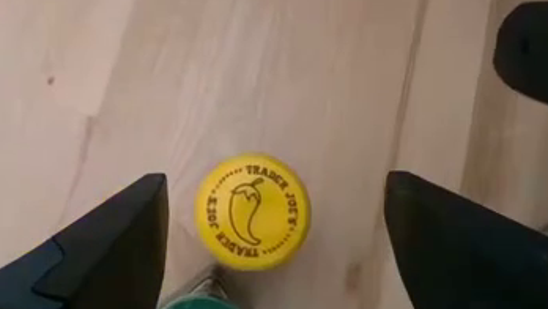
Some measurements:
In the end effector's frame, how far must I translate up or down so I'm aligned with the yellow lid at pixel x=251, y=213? 56 mm down
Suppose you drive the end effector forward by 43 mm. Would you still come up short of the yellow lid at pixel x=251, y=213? yes
